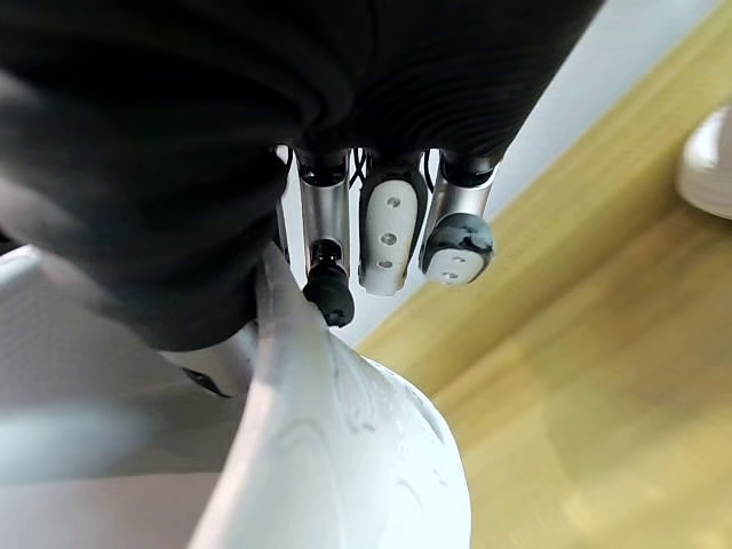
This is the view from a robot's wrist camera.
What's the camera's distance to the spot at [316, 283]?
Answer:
approx. 11.4 centimeters
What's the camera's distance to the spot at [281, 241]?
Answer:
approx. 9.6 centimeters
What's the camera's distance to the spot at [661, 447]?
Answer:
approx. 11.5 centimeters
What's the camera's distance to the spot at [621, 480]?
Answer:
approx. 12.0 centimeters
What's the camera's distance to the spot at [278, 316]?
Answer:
approx. 6.6 centimeters
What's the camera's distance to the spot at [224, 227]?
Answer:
approx. 5.1 centimeters
